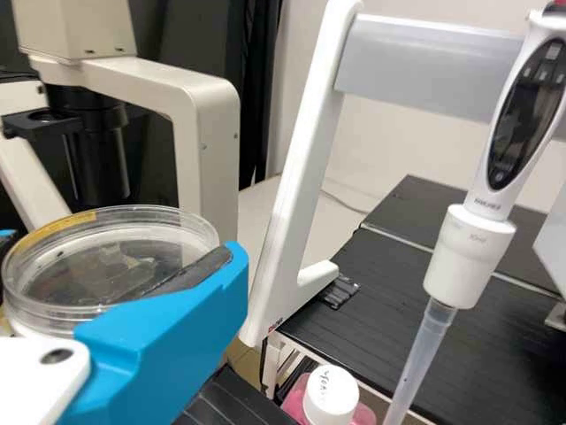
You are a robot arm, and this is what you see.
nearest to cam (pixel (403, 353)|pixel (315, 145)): Pixel (315, 145).
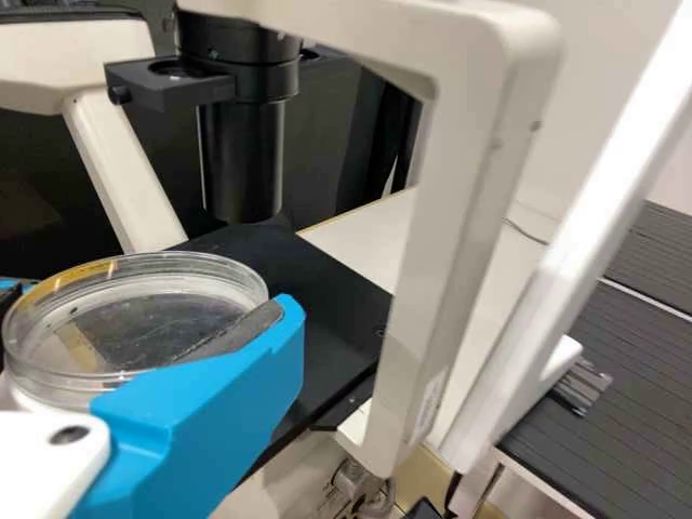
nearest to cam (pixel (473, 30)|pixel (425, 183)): Pixel (473, 30).
